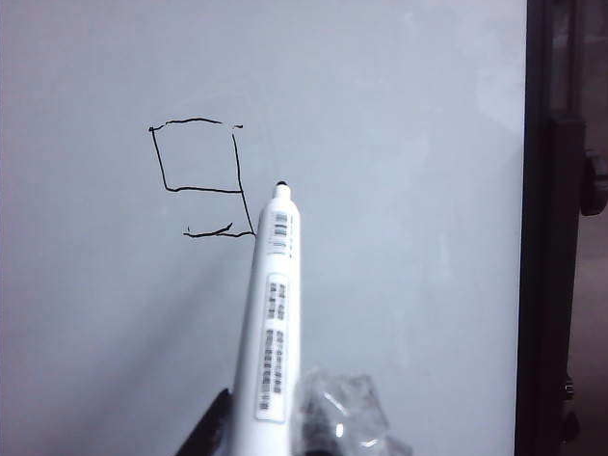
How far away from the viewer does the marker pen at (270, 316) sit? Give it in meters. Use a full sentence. The camera is separated from the marker pen at (270, 316) by 0.107 meters.
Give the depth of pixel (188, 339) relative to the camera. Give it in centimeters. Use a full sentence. The distance from the camera to pixel (188, 339) is 46.1 centimeters.
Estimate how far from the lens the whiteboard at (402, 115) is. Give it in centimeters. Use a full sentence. The z-distance from the camera to the whiteboard at (402, 115) is 32.9 centimeters.
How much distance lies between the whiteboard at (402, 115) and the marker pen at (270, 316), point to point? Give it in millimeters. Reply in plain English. Straight-line distance, the whiteboard at (402, 115) to the marker pen at (270, 316): 260 millimeters.
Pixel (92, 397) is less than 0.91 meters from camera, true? Yes.
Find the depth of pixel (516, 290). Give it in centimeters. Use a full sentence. From where the picture was taken, pixel (516, 290) is about 38.4 centimeters away.
